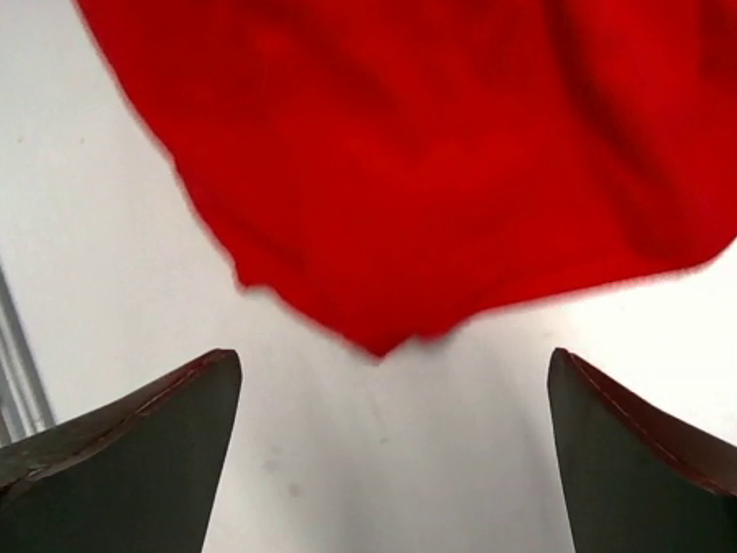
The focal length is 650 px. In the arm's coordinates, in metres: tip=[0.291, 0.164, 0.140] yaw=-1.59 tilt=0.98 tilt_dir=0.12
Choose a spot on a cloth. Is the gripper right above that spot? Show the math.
Cloth: at (435, 107)
Going straight down, the gripper lands at: (466, 358)
Offset right in the picture ≈ -0.010 m
Offset up in the picture ≈ 0.103 m
Picture right, in the arm's axes = (cos(yaw), sin(yaw)) = (cos(-1.59), sin(-1.59)) = (-0.019, -1.000)
Picture up, in the arm's axes = (-sin(yaw), cos(yaw)) = (1.000, -0.019)
Move = offset right · picture right + offset up · picture up = -0.010 · (-0.019, -1.000) + 0.103 · (1.000, -0.019) = (0.103, 0.008) m
Goal = tip + move = (0.291, 0.164) + (0.103, 0.008) = (0.394, 0.172) m
Length of the move = √(0.103² + 0.008²) = 0.103 m
Lined up (within 0.02 m)? 0.103 ≥ 0.02, so no
